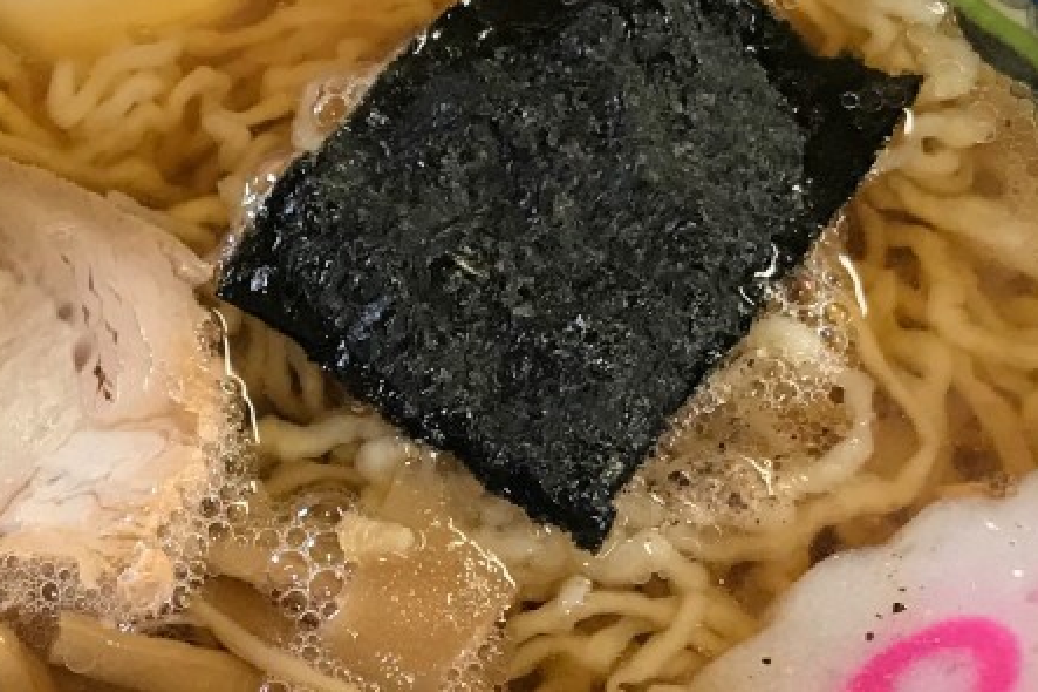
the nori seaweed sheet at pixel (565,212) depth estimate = 23.0 centimeters
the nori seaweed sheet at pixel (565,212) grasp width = 5.0 centimeters
